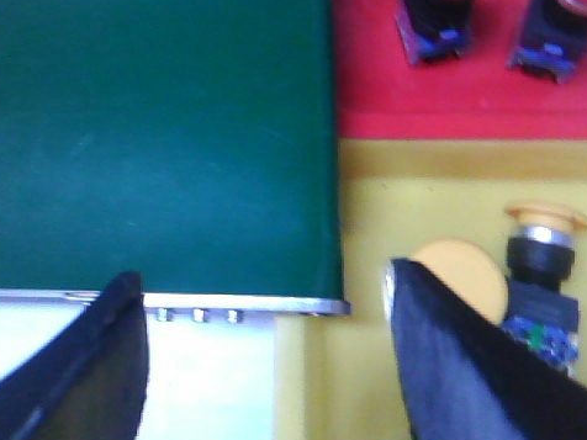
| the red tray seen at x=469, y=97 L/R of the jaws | right |
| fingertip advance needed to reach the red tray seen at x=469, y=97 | 21.4 centimeters |
